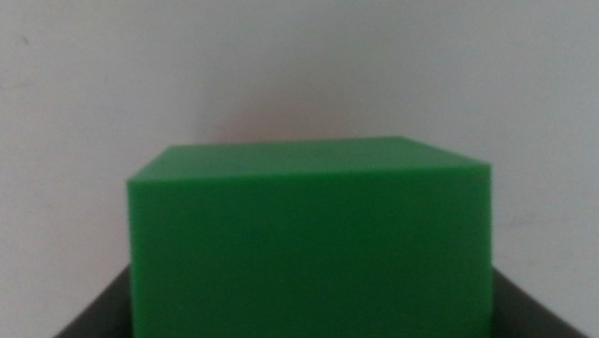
i need the depth for the surface at (50, 310)
Answer in mm.
Answer:
Looks like 186 mm.
Could you check which is nearer to the camera, the surface at (436, 232) or the surface at (595, 47)?
Answer:
The surface at (436, 232), by the look of it.
Depth estimate for the green cube @ (310, 259), please. Answer in mm.
Answer:
Maybe 105 mm.
